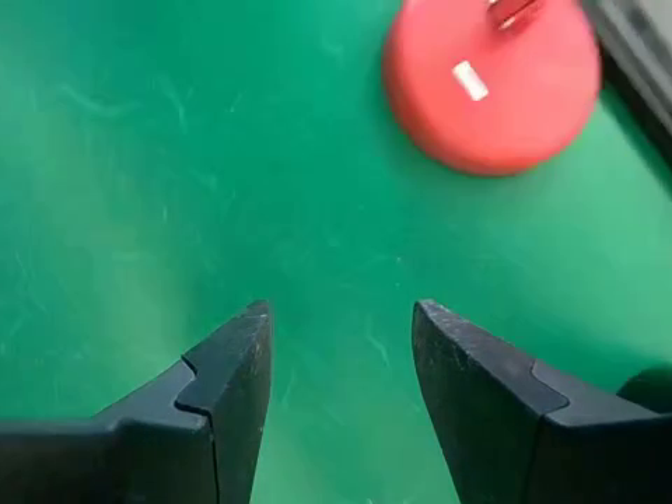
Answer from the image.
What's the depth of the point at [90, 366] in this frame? I'd estimate 259 mm.
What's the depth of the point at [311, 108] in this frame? I'd estimate 302 mm.
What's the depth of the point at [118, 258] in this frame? I'd estimate 268 mm.
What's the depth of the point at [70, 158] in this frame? I'd estimate 268 mm.
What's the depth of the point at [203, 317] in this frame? I'd estimate 275 mm.
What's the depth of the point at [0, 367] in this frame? I'd estimate 250 mm.
